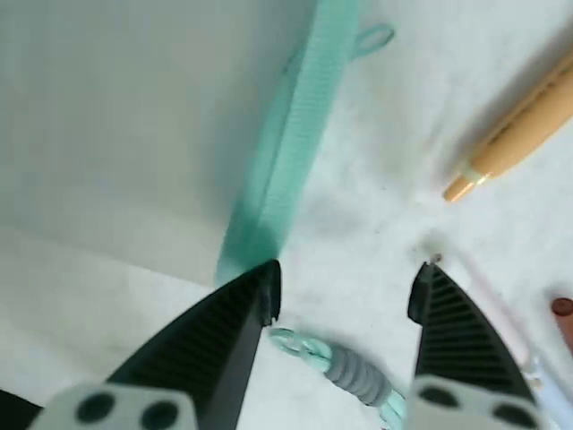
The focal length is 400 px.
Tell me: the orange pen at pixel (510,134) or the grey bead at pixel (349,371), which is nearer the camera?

The orange pen is closest.

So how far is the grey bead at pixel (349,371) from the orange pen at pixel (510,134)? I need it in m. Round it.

The distance is about 0.12 m.

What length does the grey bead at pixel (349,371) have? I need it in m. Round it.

close to 0.03 m

